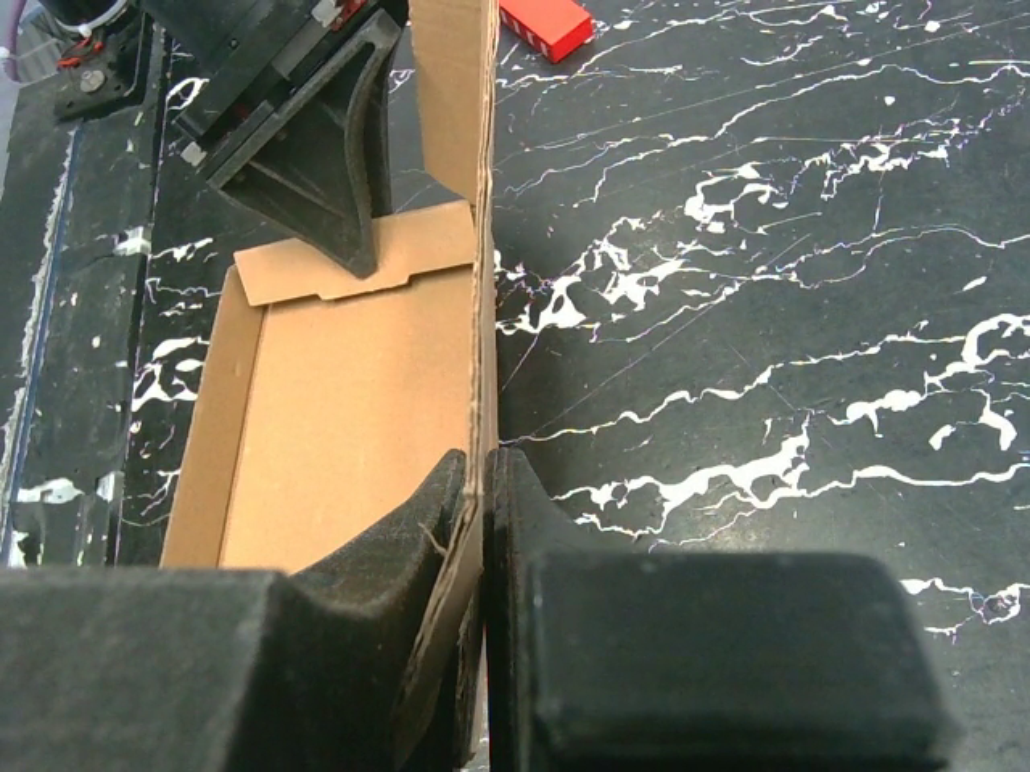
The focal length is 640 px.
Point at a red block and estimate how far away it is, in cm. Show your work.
Pixel: (556, 28)
Edge pixels: (514, 31), (593, 31)
Size in the image = 593 − 514 = 79 px
Physical size ≈ 4.7 cm
Distance from the camera = focal length × physical size ÷ size in the image = 640 × 4.7 ÷ 79 = 38.1 cm
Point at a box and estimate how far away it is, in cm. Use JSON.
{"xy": [345, 381], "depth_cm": 29.8}
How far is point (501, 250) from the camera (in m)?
0.321
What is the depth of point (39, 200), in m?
0.426
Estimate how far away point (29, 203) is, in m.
0.428
